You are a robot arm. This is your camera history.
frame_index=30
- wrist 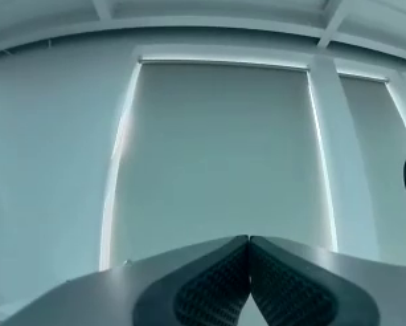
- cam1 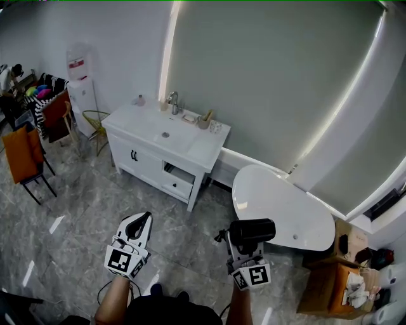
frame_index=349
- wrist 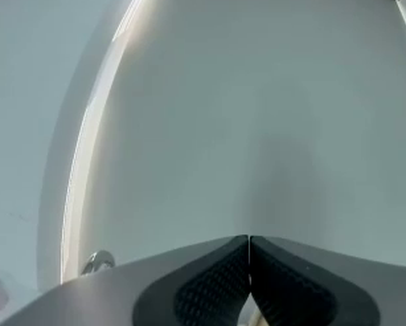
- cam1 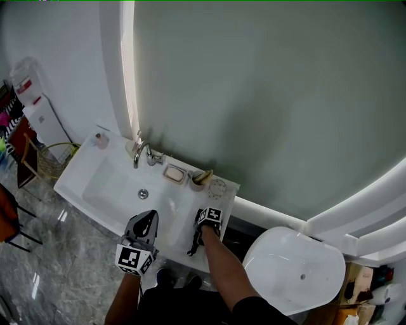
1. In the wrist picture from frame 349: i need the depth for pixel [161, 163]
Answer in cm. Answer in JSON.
{"result_cm": 69}
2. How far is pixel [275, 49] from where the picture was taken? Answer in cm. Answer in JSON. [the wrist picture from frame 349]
{"result_cm": 72}
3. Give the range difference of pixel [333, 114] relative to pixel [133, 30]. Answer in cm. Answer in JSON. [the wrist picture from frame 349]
{"result_cm": -11}
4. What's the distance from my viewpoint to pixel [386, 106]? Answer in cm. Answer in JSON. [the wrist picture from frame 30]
{"result_cm": 158}
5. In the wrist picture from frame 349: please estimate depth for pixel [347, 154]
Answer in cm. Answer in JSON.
{"result_cm": 64}
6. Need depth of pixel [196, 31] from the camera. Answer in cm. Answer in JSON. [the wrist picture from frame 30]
{"result_cm": 165}
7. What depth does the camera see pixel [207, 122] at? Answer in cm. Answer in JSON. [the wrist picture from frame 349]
{"result_cm": 69}
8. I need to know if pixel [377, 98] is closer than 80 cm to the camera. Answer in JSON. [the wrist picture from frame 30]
{"result": false}
